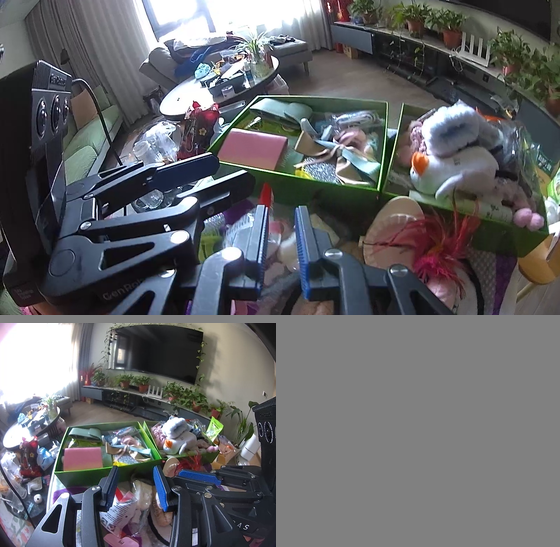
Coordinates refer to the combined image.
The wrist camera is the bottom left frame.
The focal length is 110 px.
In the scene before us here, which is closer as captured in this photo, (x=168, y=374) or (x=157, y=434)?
(x=157, y=434)

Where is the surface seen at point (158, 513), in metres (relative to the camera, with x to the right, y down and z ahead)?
(0.049, 0.164, 0.199)

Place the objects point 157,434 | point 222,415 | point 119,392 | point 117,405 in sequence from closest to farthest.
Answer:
point 157,434 < point 222,415 < point 119,392 < point 117,405

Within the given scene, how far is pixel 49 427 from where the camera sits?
0.652m

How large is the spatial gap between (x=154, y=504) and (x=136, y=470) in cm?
9.4

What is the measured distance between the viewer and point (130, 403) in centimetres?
166.5

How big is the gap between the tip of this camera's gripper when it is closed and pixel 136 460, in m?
0.151

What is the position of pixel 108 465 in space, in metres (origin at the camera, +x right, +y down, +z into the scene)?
(-0.073, 0.064, 0.266)

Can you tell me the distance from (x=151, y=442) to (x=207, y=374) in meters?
1.575

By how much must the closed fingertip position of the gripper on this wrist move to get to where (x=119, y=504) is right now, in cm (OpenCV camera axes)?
(-3.4, 8.4, 4.2)

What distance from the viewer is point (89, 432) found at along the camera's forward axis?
0.315m

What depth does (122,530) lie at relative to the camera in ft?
0.520

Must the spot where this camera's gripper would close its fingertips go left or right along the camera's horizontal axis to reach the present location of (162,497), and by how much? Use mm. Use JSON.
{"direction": "right", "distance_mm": 20}

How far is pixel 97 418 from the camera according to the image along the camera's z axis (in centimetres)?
163.3

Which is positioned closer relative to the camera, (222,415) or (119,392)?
(222,415)

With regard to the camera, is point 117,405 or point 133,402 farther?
point 117,405

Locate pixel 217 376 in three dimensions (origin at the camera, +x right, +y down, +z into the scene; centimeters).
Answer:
(116.3, -93.6, 100.1)

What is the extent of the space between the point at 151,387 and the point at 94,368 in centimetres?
136.3

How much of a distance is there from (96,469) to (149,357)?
175.0cm

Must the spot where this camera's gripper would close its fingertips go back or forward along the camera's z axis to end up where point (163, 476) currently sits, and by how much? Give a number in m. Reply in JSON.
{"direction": "back", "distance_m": 0.036}

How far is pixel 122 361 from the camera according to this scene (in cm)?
150.6

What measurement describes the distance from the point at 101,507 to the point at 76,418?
6.105 ft

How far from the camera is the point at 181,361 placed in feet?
3.612

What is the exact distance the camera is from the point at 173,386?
1.256m

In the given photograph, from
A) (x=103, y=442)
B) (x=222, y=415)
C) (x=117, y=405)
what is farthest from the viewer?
(x=117, y=405)

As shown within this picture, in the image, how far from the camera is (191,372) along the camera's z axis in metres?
1.131

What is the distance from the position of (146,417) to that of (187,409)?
60.1 centimetres
